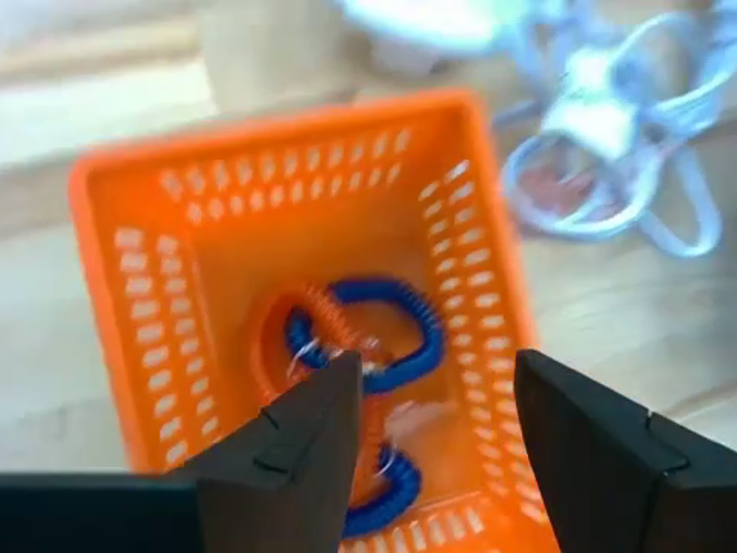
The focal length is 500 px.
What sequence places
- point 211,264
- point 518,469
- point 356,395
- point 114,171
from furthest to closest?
point 211,264
point 518,469
point 114,171
point 356,395

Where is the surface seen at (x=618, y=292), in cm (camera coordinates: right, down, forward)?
(10.6, 0.7, 20.5)

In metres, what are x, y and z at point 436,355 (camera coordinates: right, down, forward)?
(0.025, 0.028, 0.178)

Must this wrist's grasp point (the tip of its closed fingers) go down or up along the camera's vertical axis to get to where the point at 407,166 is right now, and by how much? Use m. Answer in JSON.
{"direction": "up", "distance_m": 0.058}

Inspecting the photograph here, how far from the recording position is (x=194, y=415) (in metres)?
0.161

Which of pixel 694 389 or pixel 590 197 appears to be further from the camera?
pixel 694 389

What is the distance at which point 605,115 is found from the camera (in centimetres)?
14.0

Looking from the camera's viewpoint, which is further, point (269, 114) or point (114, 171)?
point (269, 114)

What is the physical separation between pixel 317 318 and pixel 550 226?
8.5 centimetres

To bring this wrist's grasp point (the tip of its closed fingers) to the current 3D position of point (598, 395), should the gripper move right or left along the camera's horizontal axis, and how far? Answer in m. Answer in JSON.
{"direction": "right", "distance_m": 0.021}

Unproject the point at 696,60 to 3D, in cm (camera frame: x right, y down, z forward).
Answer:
(14.2, -9.4, 20.7)

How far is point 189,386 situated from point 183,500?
13.7 cm

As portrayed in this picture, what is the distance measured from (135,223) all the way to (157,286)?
0.020 m

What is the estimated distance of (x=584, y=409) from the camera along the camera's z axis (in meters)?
0.075

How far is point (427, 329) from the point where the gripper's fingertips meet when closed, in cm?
7.3

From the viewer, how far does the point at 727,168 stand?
0.213m

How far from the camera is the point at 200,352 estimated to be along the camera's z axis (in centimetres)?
17.7

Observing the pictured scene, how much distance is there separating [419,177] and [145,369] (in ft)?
0.362

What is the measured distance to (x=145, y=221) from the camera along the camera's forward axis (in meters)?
0.156

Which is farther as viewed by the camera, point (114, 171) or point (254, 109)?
point (254, 109)

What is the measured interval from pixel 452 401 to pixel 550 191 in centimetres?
8.7

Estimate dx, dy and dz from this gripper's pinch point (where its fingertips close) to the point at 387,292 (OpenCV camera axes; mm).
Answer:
(-9, -14, 77)

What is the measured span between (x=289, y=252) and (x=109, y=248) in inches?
2.59

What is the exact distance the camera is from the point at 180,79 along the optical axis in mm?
188

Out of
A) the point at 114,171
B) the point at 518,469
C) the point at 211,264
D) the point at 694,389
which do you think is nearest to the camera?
the point at 114,171

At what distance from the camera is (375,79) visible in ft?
0.640

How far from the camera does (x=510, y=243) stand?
5.51 inches
